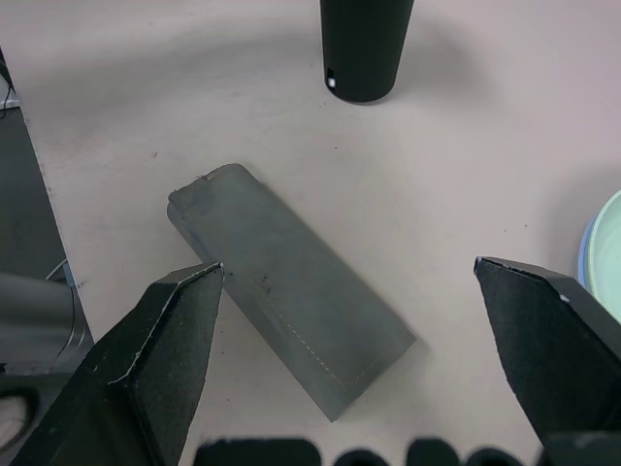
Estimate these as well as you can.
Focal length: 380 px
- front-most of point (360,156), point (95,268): point (95,268)
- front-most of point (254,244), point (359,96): point (254,244)
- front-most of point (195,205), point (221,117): point (195,205)
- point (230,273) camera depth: 200 mm
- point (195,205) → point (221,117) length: 90 mm
